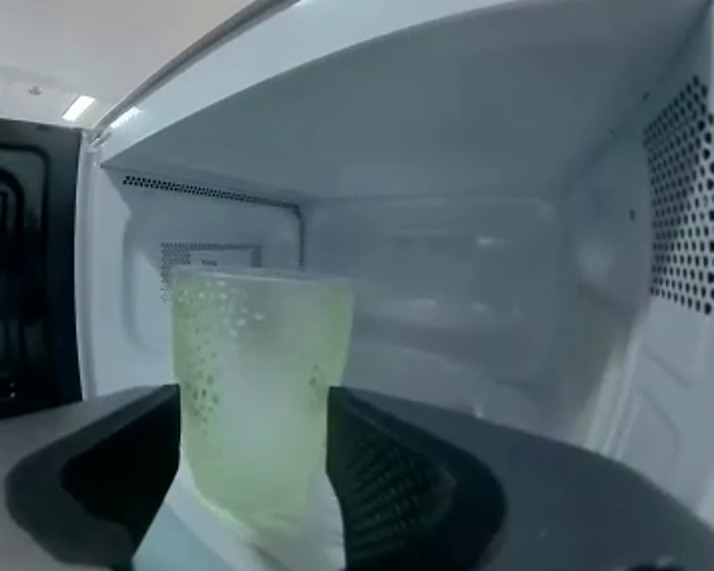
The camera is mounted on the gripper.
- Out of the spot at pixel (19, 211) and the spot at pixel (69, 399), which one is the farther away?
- The spot at pixel (69, 399)
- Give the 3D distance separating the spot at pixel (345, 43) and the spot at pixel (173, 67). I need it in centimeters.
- Roughly 9.2 cm
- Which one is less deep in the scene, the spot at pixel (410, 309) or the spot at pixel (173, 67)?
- The spot at pixel (173, 67)
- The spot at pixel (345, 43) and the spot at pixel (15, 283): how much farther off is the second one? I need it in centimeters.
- Roughly 5.2 cm
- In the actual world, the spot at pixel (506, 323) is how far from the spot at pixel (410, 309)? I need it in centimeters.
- Roughly 10.1 cm
